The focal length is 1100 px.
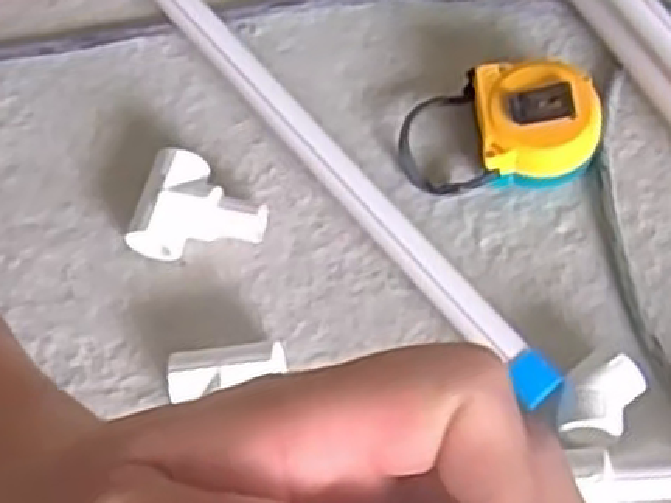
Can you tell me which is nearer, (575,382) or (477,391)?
(477,391)

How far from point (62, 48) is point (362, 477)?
48.5 centimetres

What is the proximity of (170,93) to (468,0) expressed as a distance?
18.0 cm

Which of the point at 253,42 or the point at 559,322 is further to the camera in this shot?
the point at 253,42

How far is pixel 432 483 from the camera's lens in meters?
0.23

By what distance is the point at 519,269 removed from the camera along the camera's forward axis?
0.57 metres

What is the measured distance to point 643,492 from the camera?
0.49 m

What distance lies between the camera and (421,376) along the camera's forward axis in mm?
220

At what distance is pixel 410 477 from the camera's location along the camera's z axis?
0.744 feet

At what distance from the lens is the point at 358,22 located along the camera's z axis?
642 millimetres

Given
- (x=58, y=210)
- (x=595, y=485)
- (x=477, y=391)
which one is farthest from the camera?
(x=58, y=210)

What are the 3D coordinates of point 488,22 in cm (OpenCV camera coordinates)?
(8.8, -13.1, 63.0)

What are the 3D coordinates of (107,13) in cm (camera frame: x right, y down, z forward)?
(-13.4, -14.1, 66.0)

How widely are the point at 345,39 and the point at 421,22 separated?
4.5cm

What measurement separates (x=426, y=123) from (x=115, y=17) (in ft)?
0.65

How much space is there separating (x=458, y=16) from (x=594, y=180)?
0.13 meters

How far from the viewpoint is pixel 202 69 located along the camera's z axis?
0.64m

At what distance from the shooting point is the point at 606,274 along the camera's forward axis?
0.56 metres

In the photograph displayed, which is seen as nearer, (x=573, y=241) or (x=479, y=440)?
(x=479, y=440)

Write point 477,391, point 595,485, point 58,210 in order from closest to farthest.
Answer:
point 477,391, point 595,485, point 58,210

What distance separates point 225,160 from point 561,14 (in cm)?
20.7

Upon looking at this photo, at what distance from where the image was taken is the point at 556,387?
20.21 inches

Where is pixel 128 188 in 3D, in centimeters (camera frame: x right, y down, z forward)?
(-11.4, -3.4, 61.0)
